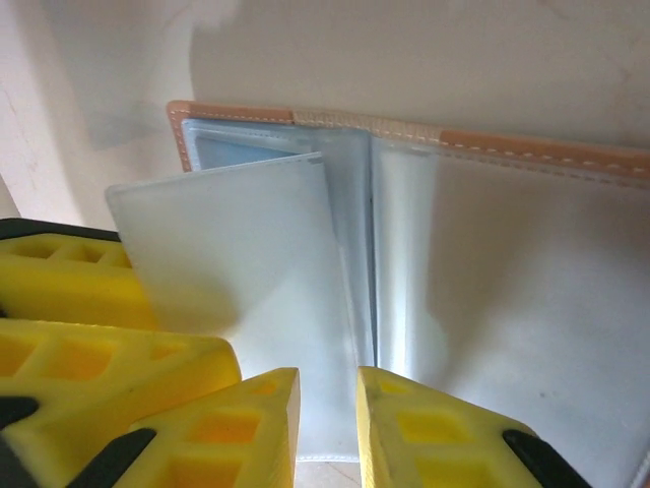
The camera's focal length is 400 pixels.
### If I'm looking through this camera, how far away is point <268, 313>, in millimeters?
Maybe 103 mm.

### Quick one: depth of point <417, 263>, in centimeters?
The camera is 9.5 cm from point <417, 263>.

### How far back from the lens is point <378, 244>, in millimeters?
It's roughly 101 mm from the lens.

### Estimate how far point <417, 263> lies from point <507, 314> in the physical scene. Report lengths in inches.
That's roughly 0.9 in.

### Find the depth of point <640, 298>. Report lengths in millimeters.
Its depth is about 67 mm.

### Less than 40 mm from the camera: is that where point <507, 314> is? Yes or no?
no

